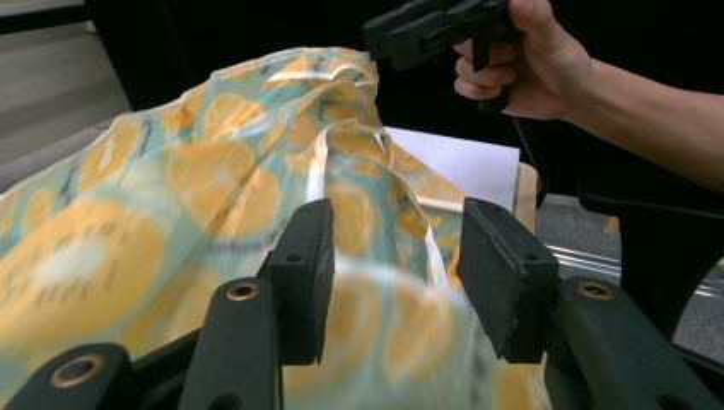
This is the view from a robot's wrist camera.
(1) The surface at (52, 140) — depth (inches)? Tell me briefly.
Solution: The camera sees the surface at (52, 140) at a depth of 59.3 in.
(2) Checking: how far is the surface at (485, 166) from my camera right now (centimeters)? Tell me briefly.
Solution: From where the picture was taken, the surface at (485, 166) is about 48.0 cm away.
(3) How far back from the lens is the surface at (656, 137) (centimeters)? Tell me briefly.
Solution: From the viewpoint of this photo, the surface at (656, 137) is 34.0 cm away.
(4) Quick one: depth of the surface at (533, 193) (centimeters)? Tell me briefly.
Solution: Seen from the camera, the surface at (533, 193) lies at a depth of 44.7 cm.
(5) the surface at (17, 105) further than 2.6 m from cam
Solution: No
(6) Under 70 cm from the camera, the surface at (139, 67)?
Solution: No
